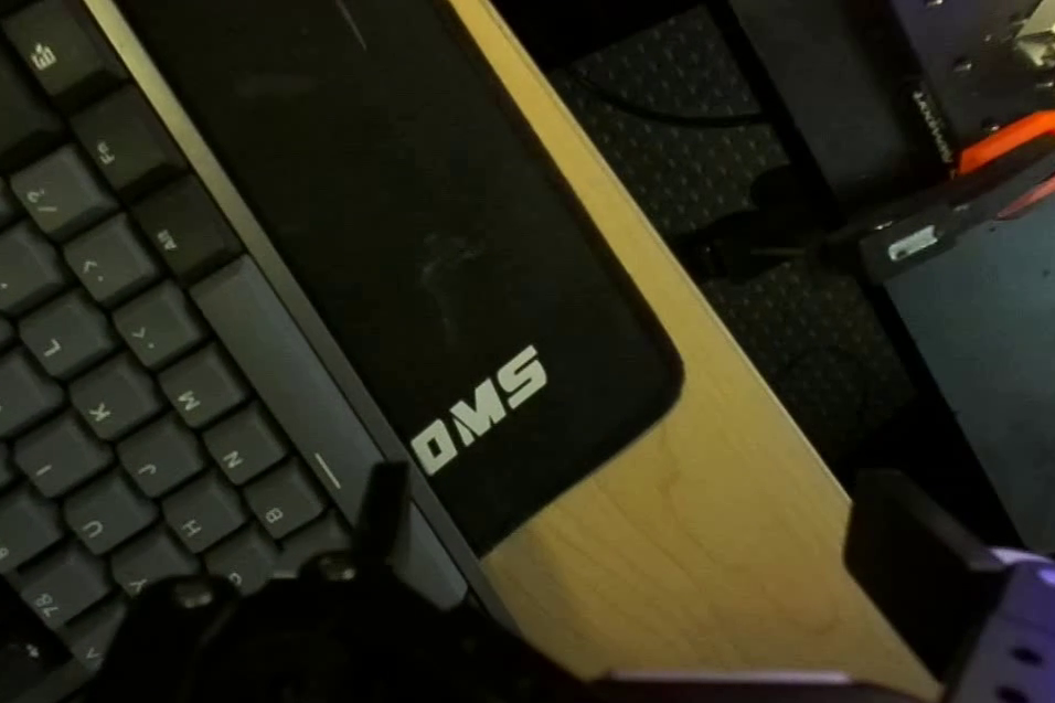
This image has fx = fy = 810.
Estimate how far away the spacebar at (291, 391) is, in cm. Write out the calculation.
Actual span ~ 1.8 cm
Opposite edges: (268, 408), (326, 368)
Apparent span = sqrt((326 - 268)**2 + (408 - 368)**2) = 70 px
Depth = focal length * actual span / apparent span = 810 * 1.8 / 70 = 20.8 cm
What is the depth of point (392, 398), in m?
0.24
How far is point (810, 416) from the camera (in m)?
1.16
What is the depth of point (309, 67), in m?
0.22
